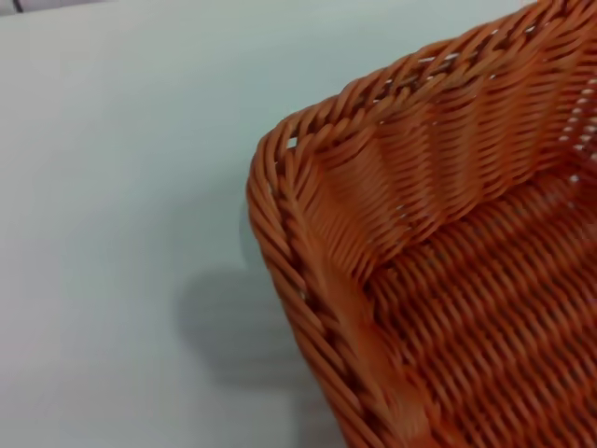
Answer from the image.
* **3D distance between the spot at (101, 162) and the spot at (223, 112) (inches):** 3
* **the spot at (209, 110) depth (from camera) (inches):** 12
* **the spot at (156, 390) camera range (inches):** 9
* **greater camera distance (the spot at (101, 162), the spot at (394, 18)):** spot at (394, 18)
